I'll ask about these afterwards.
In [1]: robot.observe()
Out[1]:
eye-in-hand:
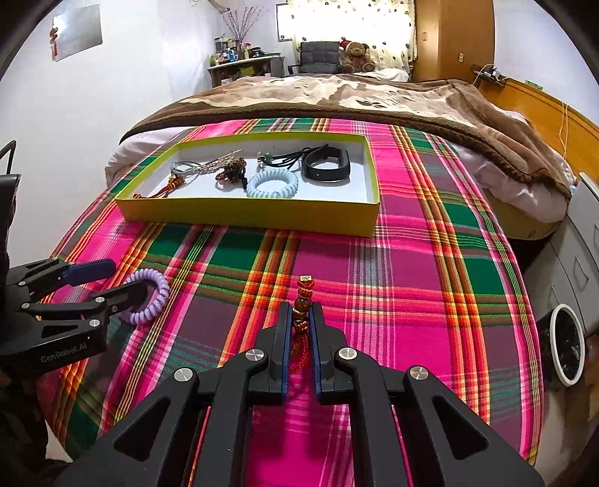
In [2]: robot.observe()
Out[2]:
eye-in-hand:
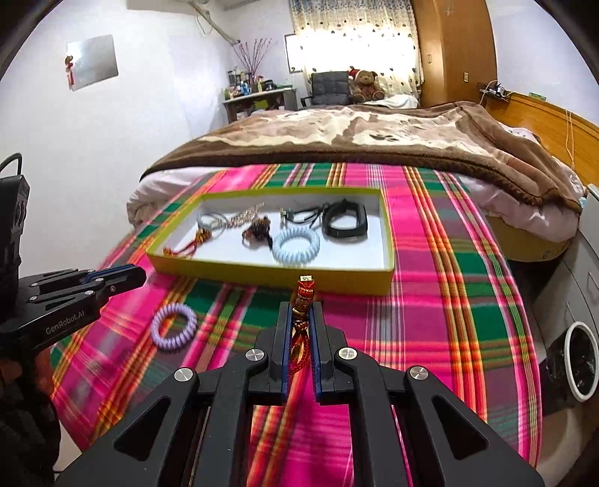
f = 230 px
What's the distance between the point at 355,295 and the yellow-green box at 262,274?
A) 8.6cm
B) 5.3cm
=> A) 8.6cm
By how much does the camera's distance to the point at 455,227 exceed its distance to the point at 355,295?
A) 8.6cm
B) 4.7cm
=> B) 4.7cm
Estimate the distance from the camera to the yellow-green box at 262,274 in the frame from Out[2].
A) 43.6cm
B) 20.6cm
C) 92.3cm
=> B) 20.6cm
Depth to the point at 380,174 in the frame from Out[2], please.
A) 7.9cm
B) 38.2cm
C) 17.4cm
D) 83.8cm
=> B) 38.2cm
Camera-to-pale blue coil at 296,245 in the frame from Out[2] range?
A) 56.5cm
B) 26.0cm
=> B) 26.0cm
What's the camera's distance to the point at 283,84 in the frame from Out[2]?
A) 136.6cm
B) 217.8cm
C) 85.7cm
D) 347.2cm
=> B) 217.8cm
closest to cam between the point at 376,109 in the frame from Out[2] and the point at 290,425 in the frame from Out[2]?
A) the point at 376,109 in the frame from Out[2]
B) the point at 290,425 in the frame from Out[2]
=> B) the point at 290,425 in the frame from Out[2]
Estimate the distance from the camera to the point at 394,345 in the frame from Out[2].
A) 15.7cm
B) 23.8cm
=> A) 15.7cm
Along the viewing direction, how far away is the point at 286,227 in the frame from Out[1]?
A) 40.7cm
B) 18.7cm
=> B) 18.7cm
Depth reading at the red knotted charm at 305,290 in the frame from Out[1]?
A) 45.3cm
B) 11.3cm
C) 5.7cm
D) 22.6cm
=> B) 11.3cm
